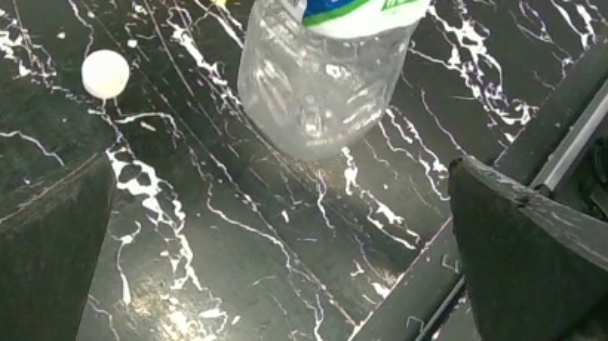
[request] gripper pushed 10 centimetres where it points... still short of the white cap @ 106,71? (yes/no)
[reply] Yes.
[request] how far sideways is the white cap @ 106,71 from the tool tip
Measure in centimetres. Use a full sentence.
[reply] The left/right gap between the gripper fingers and the white cap @ 106,71 measures 12.1 centimetres to the left.
